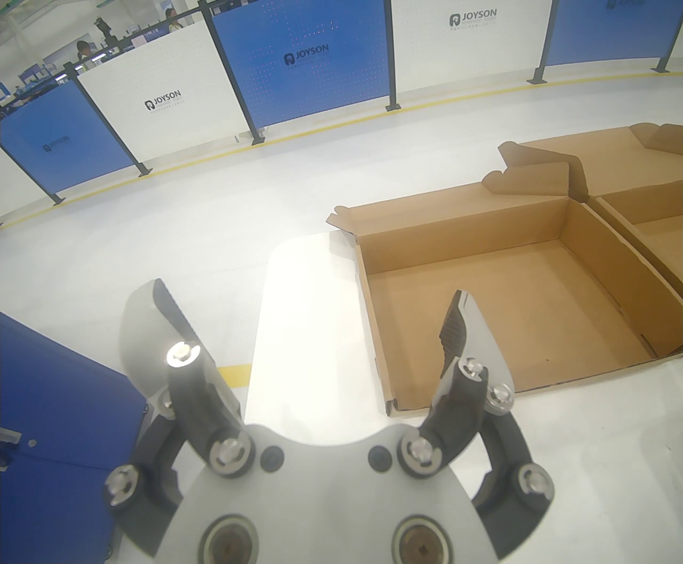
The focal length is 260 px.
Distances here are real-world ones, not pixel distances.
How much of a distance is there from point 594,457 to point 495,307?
0.586 ft

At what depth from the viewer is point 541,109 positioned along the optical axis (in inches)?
80.38

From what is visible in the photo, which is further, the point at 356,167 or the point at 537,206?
the point at 356,167

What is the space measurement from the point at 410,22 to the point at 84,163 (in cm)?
391.6

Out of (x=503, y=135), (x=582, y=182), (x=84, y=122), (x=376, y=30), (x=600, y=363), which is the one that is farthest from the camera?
(x=84, y=122)

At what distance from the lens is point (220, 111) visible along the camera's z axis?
2.631m

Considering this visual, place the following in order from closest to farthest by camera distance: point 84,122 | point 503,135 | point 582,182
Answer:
point 582,182 → point 503,135 → point 84,122

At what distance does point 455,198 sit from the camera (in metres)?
0.449

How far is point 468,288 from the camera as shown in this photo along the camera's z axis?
1.170 ft

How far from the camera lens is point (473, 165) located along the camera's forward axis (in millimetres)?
1737

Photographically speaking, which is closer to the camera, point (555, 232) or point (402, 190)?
point (555, 232)

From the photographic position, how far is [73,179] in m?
3.082

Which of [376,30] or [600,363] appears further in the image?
[376,30]

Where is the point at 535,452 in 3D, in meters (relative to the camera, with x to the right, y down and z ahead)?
(0.197, 0.164, 0.229)

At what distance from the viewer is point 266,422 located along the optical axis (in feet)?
0.980

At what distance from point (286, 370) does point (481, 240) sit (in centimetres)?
34.1

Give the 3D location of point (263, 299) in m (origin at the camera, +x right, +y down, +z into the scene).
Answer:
(-0.109, 0.029, 0.421)

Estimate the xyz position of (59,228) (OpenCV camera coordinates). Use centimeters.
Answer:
(-301.1, -58.7, 263.2)

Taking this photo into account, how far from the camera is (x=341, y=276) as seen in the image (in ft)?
1.404

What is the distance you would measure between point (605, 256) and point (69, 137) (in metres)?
4.455

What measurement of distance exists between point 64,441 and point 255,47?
9.765ft

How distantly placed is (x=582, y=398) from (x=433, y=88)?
3.237 m

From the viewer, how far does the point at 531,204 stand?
0.348 metres
